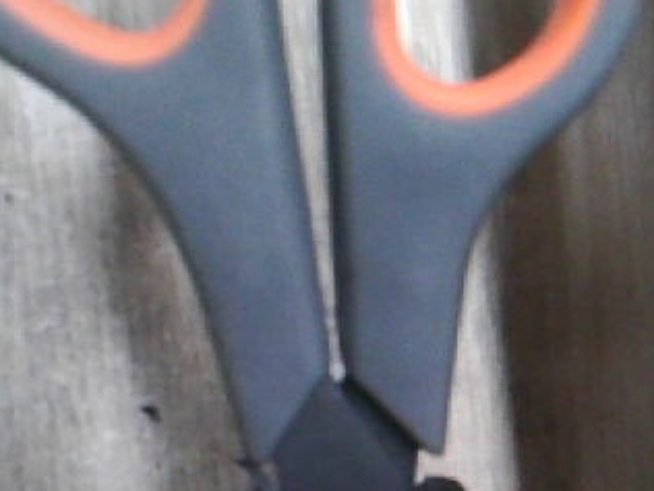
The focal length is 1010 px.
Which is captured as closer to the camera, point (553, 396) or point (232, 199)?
point (232, 199)

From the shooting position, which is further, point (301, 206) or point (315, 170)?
point (315, 170)

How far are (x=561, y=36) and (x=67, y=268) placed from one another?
85 millimetres

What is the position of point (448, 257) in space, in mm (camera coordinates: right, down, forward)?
(13, 1, 104)

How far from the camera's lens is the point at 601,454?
0.674 feet

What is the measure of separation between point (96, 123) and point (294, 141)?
0.020 meters

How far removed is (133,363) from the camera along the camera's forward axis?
159mm

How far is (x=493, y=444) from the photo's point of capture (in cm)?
19.2

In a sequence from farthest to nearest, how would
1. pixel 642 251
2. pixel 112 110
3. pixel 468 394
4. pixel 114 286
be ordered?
1. pixel 642 251
2. pixel 468 394
3. pixel 114 286
4. pixel 112 110

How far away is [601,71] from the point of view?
0.104 metres

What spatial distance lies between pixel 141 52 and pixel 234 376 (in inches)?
1.32

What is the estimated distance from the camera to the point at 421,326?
105 mm

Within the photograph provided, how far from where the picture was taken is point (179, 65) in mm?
100

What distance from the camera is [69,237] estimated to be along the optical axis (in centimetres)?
15.5

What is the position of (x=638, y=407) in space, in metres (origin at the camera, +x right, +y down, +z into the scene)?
(0.065, 0.034, 0.211)

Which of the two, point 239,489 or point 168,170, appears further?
point 239,489

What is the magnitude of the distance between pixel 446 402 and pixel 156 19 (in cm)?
8.8

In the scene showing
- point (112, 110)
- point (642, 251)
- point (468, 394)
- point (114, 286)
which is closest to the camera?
point (112, 110)

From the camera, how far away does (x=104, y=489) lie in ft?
0.510

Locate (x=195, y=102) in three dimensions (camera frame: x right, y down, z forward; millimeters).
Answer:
(-13, -14, 100)

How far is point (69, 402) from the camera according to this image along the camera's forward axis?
0.504ft

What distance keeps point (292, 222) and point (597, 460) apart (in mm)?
126

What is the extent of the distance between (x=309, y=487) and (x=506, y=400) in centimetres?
9.6
